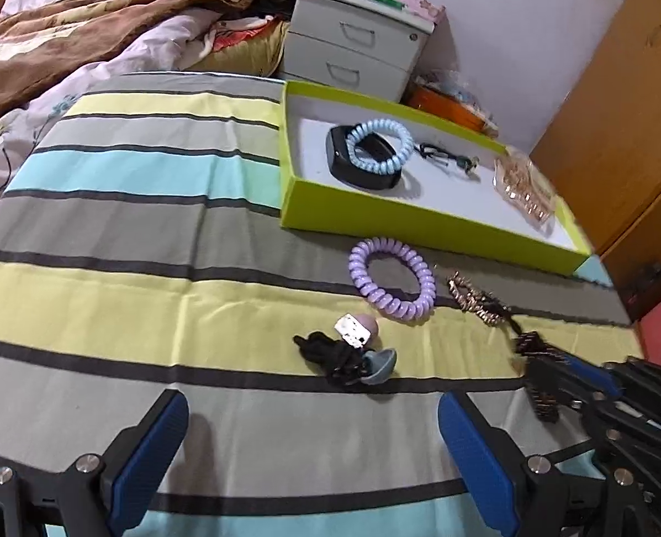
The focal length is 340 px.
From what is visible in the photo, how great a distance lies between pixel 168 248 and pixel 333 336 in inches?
3.71

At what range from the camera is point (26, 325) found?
0.355ft

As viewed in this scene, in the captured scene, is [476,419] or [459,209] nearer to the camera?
[476,419]

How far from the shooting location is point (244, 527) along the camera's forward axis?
3.71 inches

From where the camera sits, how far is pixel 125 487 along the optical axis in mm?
57

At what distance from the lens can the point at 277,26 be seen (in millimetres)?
846

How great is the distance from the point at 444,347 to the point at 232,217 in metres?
0.14

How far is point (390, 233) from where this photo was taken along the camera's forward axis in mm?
201

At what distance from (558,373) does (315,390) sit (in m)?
0.13

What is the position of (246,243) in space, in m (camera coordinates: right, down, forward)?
(-0.044, -0.014, 0.175)

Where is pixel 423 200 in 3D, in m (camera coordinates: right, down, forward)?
(0.071, -0.053, 0.249)

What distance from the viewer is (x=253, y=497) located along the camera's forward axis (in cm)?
10.3

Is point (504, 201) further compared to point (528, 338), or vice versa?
point (504, 201)

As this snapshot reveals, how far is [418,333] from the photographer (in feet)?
0.57

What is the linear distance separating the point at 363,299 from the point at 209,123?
0.601 feet

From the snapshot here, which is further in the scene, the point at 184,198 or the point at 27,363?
the point at 184,198

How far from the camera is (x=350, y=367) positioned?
13.6 cm

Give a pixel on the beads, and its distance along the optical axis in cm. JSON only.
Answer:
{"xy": [540, 405], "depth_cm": 16.6}
